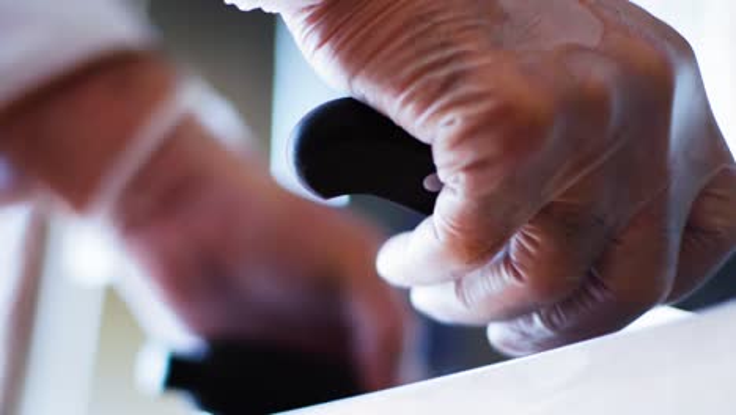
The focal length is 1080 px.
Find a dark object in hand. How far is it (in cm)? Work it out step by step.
Location: (362, 156)
Edges: (296, 131), (436, 194)
Size in the image = sqrt((436 - 296)**2 + (194 - 131)**2) = 154 px
True size ~ 5.0 cm
Depth = focal length * true size / size in the image = 1080 * 5.0 / 154 = 35.1 cm
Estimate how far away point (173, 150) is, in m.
0.230
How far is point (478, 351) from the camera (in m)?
0.447
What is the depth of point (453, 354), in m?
0.451
